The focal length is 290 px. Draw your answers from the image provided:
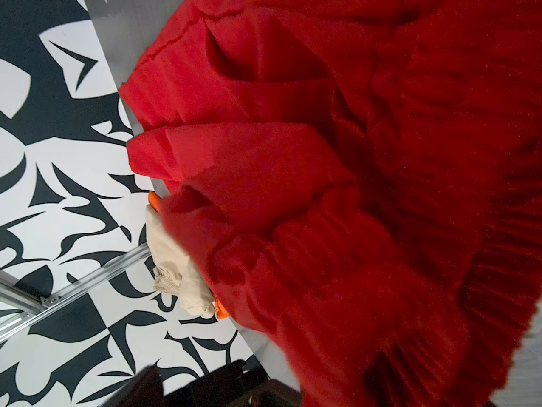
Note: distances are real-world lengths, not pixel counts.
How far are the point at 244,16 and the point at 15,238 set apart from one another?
800 millimetres

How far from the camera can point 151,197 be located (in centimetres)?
72.5

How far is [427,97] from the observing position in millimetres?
74

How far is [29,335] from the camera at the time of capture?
867 mm

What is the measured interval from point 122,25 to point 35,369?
0.898 metres

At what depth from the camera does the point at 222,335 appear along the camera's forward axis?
903 mm

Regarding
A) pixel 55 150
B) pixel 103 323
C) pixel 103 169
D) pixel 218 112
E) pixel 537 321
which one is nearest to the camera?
pixel 537 321

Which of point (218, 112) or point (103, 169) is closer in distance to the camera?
point (218, 112)

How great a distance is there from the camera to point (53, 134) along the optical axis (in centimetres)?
58.4

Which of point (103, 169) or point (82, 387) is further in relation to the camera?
point (82, 387)

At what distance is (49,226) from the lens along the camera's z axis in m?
0.724

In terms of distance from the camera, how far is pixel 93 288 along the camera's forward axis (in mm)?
948

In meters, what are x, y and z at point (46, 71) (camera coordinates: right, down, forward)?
(-0.347, -0.193, 0.511)

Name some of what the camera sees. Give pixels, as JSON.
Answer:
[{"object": "red waistband", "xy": [398, 186]}]

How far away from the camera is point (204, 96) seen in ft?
0.570

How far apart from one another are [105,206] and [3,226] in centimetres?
18.5

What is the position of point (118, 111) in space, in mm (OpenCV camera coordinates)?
(-297, -169, 623)

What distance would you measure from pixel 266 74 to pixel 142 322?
0.952 meters
